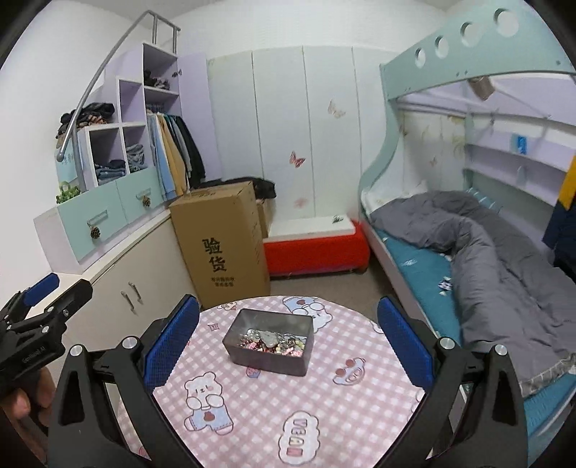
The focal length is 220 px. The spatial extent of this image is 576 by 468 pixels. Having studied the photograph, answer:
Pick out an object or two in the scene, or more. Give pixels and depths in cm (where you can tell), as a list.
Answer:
- grey metal tin (268, 356): 31.5 cm
- grey duvet (486, 252)
- pink checked cloth (274, 407): 27.8 cm

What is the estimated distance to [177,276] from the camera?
1.182m

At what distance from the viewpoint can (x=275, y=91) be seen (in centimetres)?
145.0

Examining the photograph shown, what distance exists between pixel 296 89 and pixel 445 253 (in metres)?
1.531

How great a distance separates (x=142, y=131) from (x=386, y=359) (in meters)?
1.545

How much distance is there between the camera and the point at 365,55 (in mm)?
1270

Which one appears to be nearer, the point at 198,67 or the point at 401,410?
the point at 401,410

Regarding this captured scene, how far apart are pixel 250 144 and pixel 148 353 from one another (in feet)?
5.773

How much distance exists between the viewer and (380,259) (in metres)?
1.360

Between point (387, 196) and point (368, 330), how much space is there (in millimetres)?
1506

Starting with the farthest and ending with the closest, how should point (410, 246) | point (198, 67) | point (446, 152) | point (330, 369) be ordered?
1. point (446, 152)
2. point (198, 67)
3. point (410, 246)
4. point (330, 369)

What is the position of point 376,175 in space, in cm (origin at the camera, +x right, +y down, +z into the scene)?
(73.2, -48.1, 167.7)

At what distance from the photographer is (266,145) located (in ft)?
5.379

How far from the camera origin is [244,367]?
1.167ft

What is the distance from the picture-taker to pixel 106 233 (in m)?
0.761

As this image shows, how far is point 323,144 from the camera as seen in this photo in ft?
5.318

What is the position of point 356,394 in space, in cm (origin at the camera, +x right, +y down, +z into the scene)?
(11.3, 26.0, 27.9)
